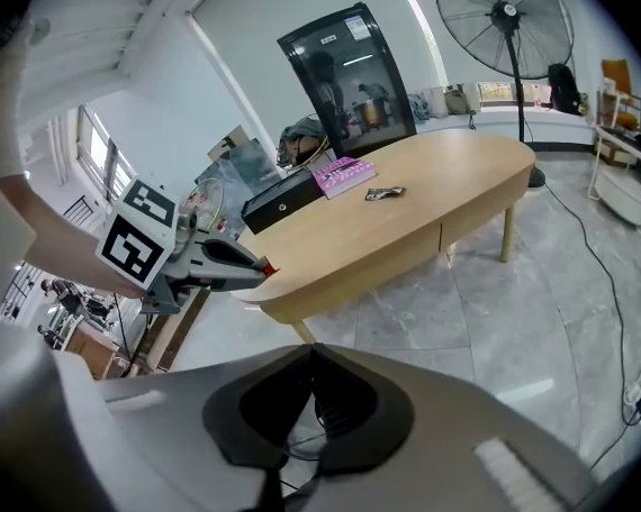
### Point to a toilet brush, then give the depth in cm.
The camera can't see the toilet brush from here.

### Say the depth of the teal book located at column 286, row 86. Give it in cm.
I can't tell, because I don't see any teal book.

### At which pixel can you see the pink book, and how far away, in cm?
column 342, row 173, 47.7 centimetres

